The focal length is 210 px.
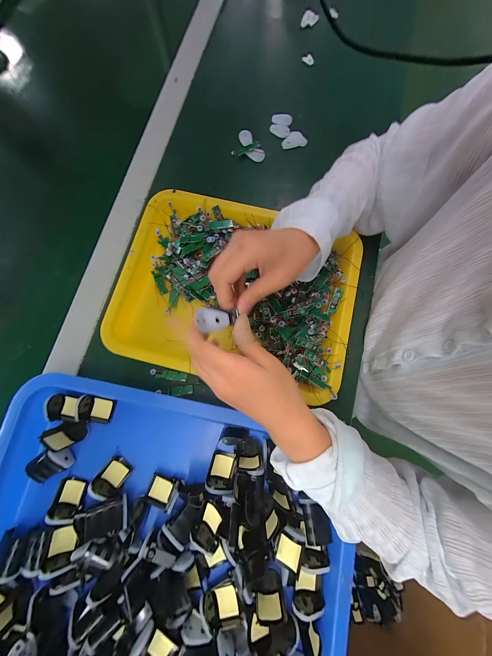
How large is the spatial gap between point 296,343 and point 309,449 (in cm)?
12.4

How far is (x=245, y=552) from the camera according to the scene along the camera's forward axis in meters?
0.254

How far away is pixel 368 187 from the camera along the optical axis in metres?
0.253

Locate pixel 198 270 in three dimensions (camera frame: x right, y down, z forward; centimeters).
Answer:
(-7.2, -8.9, 32.1)

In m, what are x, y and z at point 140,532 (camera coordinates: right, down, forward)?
(-0.132, 0.257, 0.263)

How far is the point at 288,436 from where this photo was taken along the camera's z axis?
18.6cm

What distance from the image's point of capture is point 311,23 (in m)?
0.432

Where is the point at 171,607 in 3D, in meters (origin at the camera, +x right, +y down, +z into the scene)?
(-0.084, 0.315, 0.236)

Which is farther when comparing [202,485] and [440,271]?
[202,485]

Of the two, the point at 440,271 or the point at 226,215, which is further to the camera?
the point at 226,215

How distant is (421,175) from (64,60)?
4.745 ft

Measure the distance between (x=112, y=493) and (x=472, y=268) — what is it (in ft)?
1.475

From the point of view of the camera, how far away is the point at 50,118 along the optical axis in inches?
40.89

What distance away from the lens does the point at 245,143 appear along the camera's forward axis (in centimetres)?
37.9

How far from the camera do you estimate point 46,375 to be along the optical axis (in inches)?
10.56

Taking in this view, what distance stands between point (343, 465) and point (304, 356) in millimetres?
124

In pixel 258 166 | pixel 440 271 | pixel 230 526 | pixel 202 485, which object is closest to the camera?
pixel 440 271

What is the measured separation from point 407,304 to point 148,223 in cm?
36.1

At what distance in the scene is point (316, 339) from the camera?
28.6cm

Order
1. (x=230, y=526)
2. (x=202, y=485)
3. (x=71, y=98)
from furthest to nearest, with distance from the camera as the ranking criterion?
(x=71, y=98), (x=202, y=485), (x=230, y=526)

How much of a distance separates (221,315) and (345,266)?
22.0 centimetres

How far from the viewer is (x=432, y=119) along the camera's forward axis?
19.8 centimetres

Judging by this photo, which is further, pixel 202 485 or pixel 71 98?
pixel 71 98
